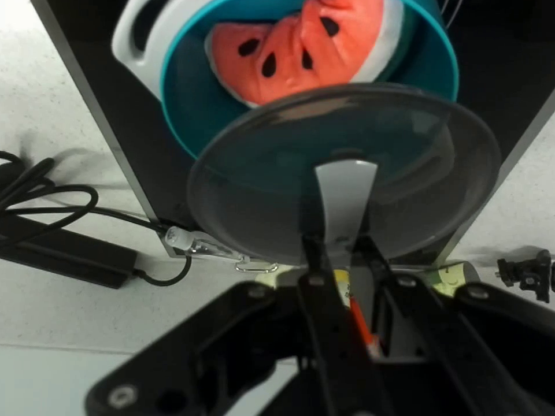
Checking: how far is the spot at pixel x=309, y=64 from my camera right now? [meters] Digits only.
0.196
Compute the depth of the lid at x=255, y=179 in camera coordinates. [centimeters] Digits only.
15.4
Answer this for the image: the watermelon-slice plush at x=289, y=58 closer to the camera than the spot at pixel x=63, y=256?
yes
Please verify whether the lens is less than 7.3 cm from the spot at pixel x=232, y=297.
no
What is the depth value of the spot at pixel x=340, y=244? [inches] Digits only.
6.7
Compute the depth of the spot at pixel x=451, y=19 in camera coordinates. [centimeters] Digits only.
22.3
